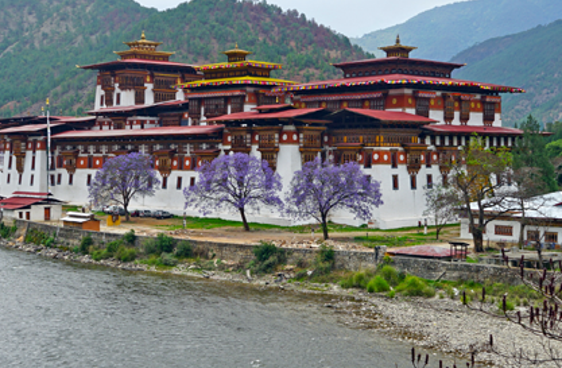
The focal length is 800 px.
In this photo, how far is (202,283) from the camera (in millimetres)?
48861

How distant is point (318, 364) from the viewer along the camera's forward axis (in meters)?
31.3

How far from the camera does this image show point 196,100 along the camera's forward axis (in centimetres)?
7973

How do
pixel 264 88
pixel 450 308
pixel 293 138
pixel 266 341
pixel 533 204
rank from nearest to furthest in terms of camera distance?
1. pixel 266 341
2. pixel 450 308
3. pixel 533 204
4. pixel 293 138
5. pixel 264 88

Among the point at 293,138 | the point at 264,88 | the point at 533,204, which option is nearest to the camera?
the point at 533,204

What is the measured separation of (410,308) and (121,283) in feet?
59.3

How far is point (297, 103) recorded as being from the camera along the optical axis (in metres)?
74.3

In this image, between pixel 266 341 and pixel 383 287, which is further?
pixel 383 287

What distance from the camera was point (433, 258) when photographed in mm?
45922

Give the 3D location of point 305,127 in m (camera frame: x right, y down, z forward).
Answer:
(1.94, -4.57, 65.60)

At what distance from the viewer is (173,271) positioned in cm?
5255

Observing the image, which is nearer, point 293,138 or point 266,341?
point 266,341

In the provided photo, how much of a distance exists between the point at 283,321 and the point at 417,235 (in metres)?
21.8

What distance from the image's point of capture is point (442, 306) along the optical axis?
137 ft

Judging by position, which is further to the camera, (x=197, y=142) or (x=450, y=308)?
(x=197, y=142)

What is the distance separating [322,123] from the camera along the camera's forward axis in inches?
2587

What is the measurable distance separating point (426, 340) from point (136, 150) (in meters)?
48.4

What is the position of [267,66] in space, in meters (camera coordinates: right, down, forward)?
(-1.38, -11.52, 79.73)

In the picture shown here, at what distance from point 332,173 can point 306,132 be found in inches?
368

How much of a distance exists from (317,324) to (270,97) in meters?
42.0

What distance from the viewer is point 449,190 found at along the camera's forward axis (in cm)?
6028

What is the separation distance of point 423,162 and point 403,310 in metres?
26.7

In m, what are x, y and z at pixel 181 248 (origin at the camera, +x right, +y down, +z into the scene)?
(-6.94, 4.49, 54.96)
